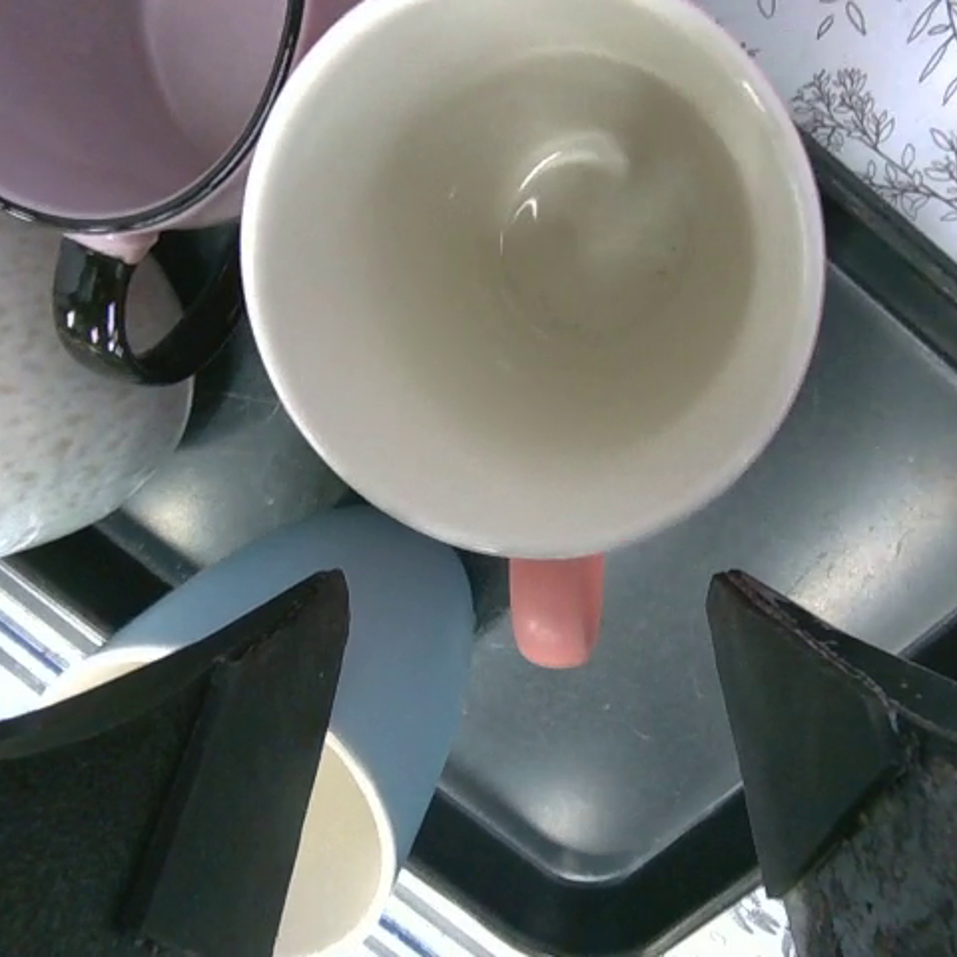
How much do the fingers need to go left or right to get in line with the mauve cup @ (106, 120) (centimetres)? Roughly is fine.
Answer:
left: 9 centimetres
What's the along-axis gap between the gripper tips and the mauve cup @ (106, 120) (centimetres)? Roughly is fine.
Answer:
about 9 centimetres
